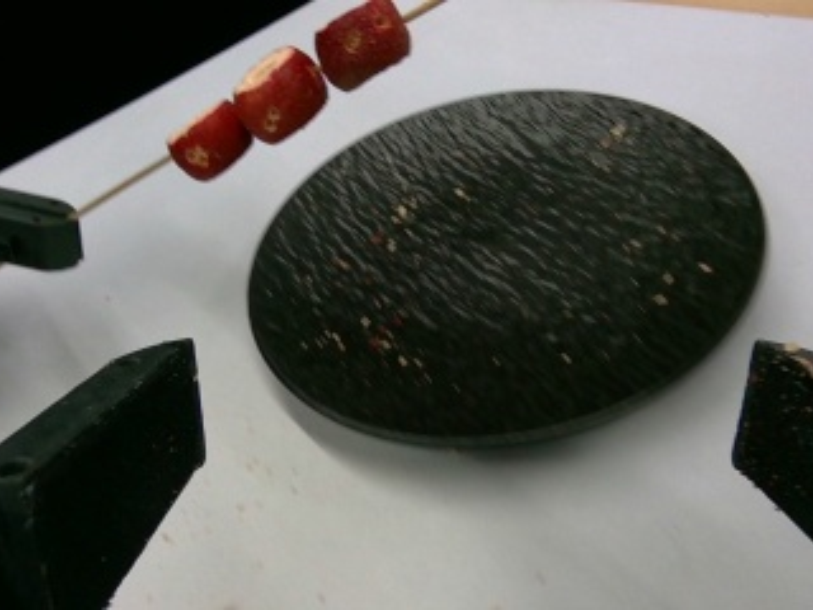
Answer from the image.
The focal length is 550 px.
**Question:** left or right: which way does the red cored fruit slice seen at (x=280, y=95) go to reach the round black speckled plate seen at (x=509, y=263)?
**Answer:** Right.

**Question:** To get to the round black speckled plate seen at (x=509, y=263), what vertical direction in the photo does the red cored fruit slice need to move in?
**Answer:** Down.

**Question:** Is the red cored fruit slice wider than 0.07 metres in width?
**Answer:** No.

